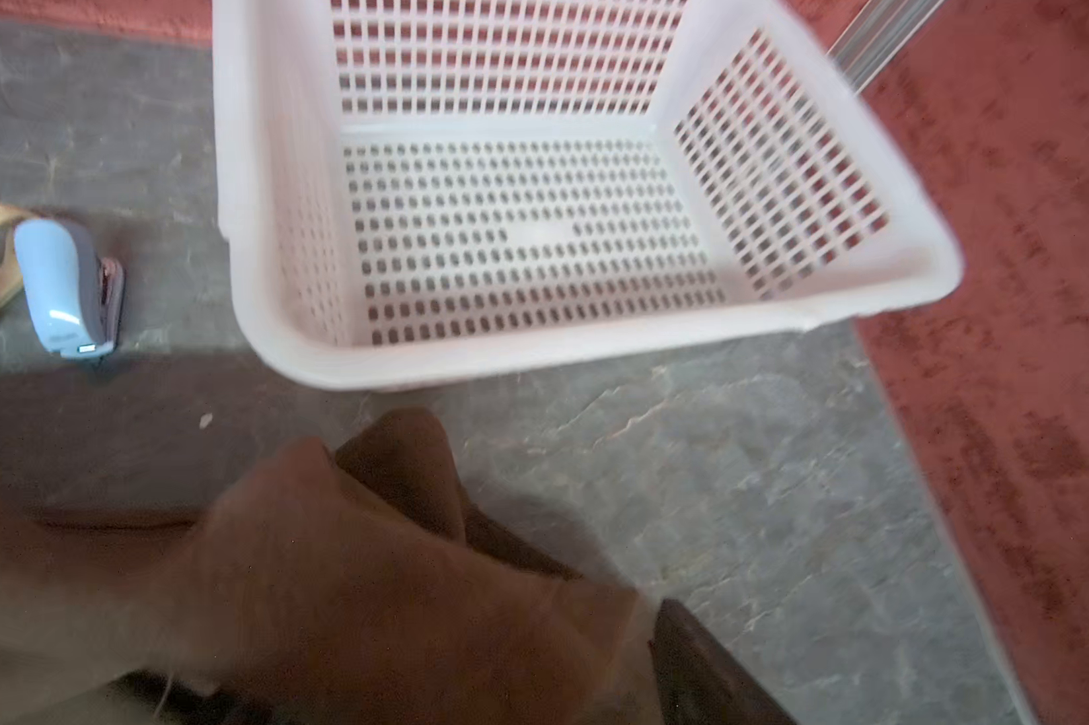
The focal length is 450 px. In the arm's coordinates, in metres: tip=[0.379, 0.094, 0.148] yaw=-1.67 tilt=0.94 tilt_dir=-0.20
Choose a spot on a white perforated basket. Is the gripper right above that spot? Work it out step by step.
White perforated basket: at (521, 181)
Going straight down, the gripper lands at: (436, 625)
Error right in the image ≈ 0.051 m
Error up in the image ≈ 0.277 m
Image right, in the arm's axes = (cos(yaw), sin(yaw)) = (cos(-1.67), sin(-1.67)) = (-0.099, -0.995)
Image up, in the arm's axes = (-sin(yaw), cos(yaw)) = (0.995, -0.099)
Move = error right × image right + error up × image up = 0.051 × (-0.099, -0.995) + 0.277 × (0.995, -0.099) = (0.271, -0.078) m
Goal = tip + move = (0.379, 0.094) + (0.271, -0.078) = (0.650, 0.016) m
Distance to move = √(0.271² + (-0.078)²) = 0.282 m
Lined up (within 0.02 m)? 0.282 ≥ 0.02, so no
